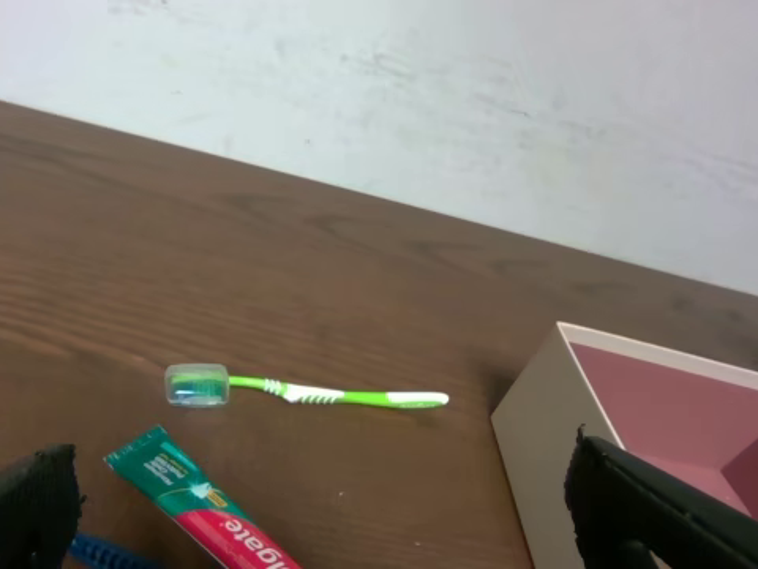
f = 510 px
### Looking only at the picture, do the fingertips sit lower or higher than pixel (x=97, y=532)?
higher

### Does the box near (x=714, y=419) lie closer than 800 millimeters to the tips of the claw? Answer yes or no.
yes

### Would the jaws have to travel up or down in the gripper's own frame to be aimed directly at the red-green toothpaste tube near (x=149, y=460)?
down

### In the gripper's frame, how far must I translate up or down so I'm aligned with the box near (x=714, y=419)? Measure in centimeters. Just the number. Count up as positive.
-16

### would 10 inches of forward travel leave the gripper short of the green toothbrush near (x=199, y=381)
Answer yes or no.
no

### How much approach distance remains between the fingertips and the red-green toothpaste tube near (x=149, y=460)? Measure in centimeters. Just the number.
12

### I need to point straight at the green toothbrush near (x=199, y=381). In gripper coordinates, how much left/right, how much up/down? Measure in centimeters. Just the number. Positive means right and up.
-7, -11

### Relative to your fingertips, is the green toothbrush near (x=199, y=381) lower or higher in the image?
higher

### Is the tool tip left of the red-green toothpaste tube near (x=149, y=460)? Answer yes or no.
no

